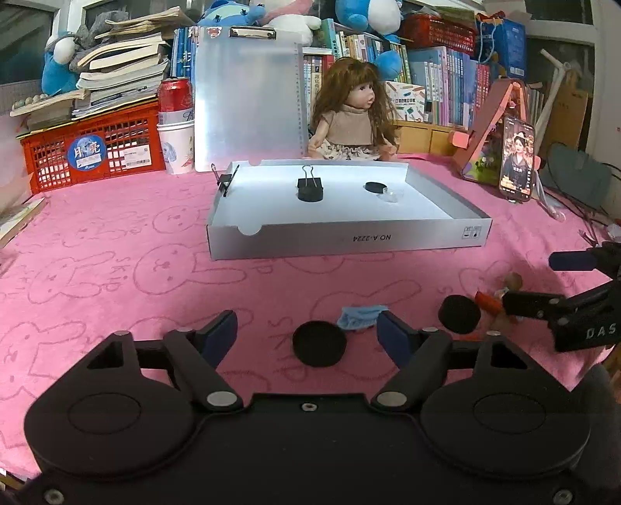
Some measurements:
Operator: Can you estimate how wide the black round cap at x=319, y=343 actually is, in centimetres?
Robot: Approx. 3.4cm.
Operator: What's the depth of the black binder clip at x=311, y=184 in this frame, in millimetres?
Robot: Approx. 402mm.
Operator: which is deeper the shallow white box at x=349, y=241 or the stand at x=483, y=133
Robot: The stand.
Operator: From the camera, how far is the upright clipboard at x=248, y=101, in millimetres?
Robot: Approx. 505mm.
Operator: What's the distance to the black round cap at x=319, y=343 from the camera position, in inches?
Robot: Approx. 6.8in.
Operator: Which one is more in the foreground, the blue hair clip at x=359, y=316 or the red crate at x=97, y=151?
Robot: The blue hair clip.
